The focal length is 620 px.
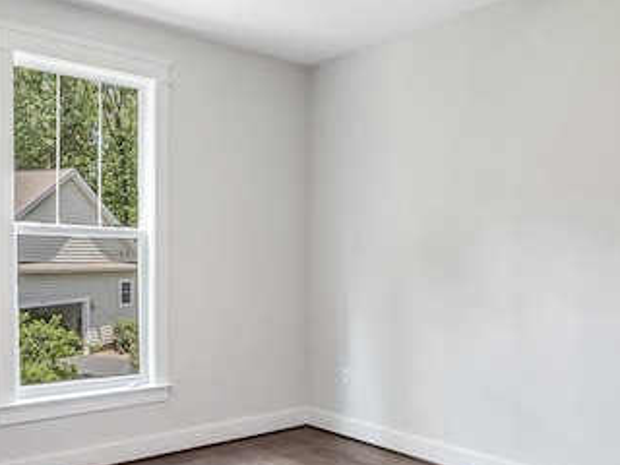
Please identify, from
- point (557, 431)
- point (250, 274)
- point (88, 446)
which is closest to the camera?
point (557, 431)

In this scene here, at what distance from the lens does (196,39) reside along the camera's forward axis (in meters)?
4.23

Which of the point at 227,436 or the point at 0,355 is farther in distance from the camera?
the point at 227,436

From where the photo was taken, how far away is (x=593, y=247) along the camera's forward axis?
2.96 meters

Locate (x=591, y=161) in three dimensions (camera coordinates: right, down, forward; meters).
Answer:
(1.40, -0.35, 3.00)

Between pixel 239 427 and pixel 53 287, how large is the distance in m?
1.51

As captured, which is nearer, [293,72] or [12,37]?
[12,37]

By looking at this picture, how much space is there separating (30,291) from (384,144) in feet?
7.59

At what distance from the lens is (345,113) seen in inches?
175

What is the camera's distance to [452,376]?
3.57 m

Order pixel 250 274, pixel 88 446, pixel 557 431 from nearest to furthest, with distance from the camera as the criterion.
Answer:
pixel 557 431, pixel 88 446, pixel 250 274

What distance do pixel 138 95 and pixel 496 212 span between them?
2.32 meters

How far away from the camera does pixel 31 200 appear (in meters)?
3.62

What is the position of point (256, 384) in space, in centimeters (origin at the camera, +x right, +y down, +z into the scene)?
(-37, 109, 437)

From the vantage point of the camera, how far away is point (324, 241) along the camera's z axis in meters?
4.56

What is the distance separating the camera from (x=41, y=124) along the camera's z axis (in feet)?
12.1

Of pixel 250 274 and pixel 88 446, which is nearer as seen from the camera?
pixel 88 446

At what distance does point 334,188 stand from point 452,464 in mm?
2068

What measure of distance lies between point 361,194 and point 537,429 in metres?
1.95

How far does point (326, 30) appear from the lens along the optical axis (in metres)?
4.00

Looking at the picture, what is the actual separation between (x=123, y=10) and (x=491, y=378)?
298 centimetres

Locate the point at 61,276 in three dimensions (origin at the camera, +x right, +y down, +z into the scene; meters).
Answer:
(-1.43, 0.27, 3.73)

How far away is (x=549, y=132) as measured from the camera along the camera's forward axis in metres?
3.20
